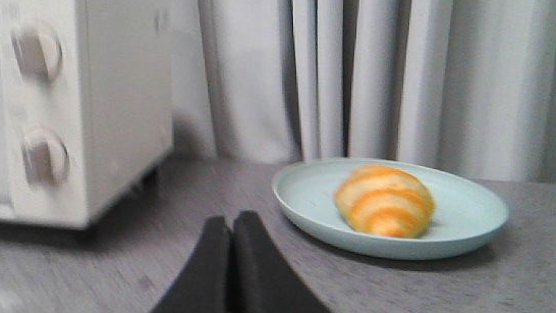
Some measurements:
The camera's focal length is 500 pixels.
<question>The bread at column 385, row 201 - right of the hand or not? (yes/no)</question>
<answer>Yes.</answer>
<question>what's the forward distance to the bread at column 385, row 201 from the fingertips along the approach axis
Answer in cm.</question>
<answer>26.0 cm.</answer>
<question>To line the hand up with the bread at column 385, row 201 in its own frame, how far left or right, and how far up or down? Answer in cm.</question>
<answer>Right: 12.8 cm, down: 13.9 cm.</answer>
